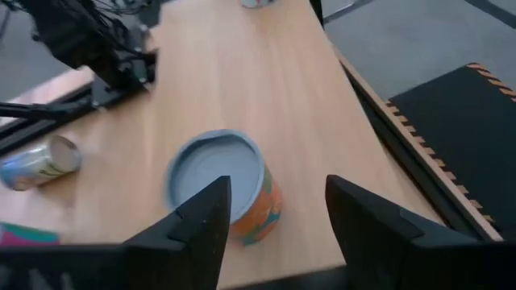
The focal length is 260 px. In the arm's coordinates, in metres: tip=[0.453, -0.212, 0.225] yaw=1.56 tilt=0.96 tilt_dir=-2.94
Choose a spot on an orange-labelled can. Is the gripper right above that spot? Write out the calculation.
Orange-labelled can: at (259, 211)
Spot straight below the gripper: (307, 234)
Error right in the picture ~ -0.020 m
Error up in the picture ~ 0.004 m
Picture right, in the arm's axes = (cos(yaw), sin(yaw)) = (cos(1.56), sin(1.56)) = (0.011, 1.000)
Picture up, in the arm's axes = (-sin(yaw), cos(yaw)) = (-1.000, 0.011)
Move = error right * picture right + error up * picture up = -0.020 * (0.011, 1.000) + 0.004 * (-1.000, 0.011) = (-0.004, -0.020) m
Goal = tip + move = (0.453, -0.212) + (-0.004, -0.020) = (0.449, -0.232) m
Distance to move = sqrt((-0.004)**2 + (-0.020)**2) = 0.02040 m
Lined up (within 0.02 m)? 0.02040 >= 0.02, so no
